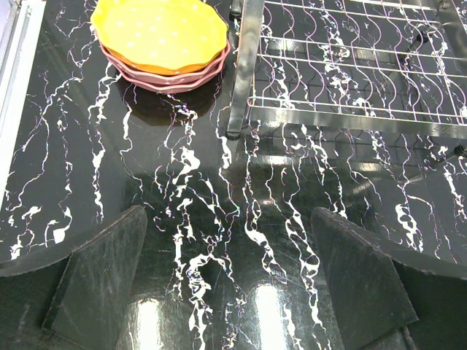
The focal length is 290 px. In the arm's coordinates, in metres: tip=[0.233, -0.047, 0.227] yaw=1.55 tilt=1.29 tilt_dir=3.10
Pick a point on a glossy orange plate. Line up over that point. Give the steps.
Glossy orange plate: at (161, 30)
Going straight down, the gripper lands at: (214, 266)
Gap right in the picture ~ -0.097 m
Gap up in the picture ~ 0.339 m
Picture right, in the arm's axes = (cos(yaw), sin(yaw)) = (cos(1.55), sin(1.55)) = (0.021, 1.000)
Picture up, in the arm's axes = (-sin(yaw), cos(yaw)) = (-1.000, 0.021)
Move = gap right * picture right + gap up * picture up = -0.097 * (0.021, 1.000) + 0.339 * (-1.000, 0.021) = (-0.341, -0.090) m
Target = tip + move = (0.233, -0.047) + (-0.341, -0.090) = (-0.108, -0.137) m
Length of the move = sqrt((-0.341)**2 + (-0.090)**2) = 0.353 m
Lined up already (within 0.02 m)? 0.353 >= 0.02, so no
